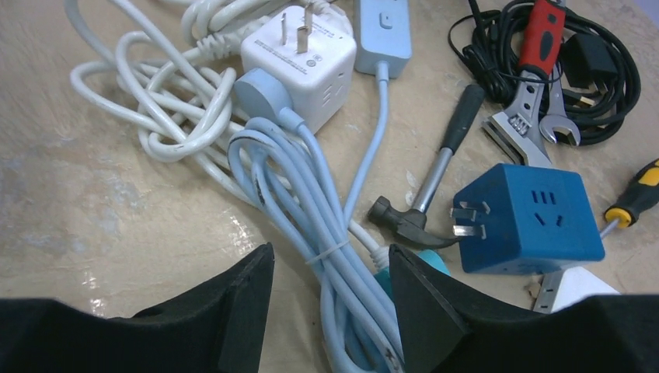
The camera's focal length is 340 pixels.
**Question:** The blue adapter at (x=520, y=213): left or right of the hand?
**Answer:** right

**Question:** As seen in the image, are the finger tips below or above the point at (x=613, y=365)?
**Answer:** above

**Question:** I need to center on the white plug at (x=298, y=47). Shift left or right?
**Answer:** left

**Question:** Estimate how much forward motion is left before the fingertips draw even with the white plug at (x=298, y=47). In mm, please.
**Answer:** roughly 115 mm

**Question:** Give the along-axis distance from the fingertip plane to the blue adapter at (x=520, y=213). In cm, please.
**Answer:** roughly 4.0 cm

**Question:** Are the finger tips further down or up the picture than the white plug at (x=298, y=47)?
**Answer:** down

